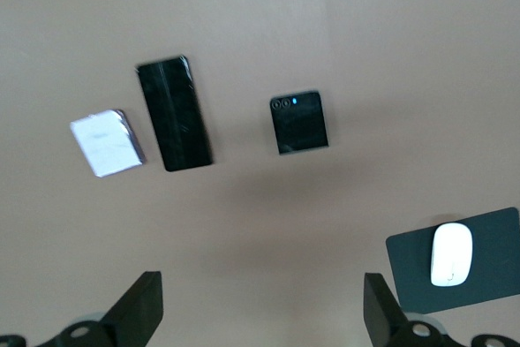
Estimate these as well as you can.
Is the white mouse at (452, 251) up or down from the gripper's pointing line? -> Down
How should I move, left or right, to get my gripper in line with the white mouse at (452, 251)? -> Right
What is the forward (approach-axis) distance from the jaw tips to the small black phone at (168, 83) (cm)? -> 31.4cm
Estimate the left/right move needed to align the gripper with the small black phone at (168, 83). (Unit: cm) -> Left 15.0cm
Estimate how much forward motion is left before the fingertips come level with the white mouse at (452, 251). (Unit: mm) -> 343mm
